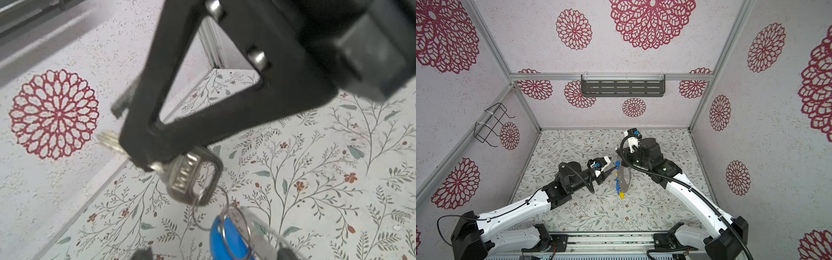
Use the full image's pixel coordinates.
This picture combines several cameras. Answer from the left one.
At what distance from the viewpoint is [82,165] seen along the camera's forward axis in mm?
636

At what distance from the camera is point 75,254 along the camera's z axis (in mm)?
525

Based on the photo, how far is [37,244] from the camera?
57.8 centimetres

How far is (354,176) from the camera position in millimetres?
432

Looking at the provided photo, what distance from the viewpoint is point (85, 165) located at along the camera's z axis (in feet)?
2.107

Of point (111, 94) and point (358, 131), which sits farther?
point (111, 94)

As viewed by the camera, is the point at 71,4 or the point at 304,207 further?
the point at 71,4

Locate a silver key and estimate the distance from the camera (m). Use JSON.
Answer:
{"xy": [194, 174], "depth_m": 0.121}

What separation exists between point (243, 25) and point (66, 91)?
0.586 m

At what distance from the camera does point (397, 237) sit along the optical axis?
0.355 meters

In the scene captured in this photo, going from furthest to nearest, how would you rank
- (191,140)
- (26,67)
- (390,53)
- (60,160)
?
(60,160) > (26,67) > (191,140) > (390,53)

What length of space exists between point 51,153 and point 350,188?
54.9 centimetres

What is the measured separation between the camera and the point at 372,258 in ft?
1.148

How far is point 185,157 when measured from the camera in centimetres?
11.8

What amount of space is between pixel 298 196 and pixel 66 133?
468 millimetres

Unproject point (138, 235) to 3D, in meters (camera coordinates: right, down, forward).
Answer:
(-0.119, 0.165, 0.505)

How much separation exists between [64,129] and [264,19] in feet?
1.980

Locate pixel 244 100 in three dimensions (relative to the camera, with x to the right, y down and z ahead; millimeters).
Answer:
(13, -10, 99)
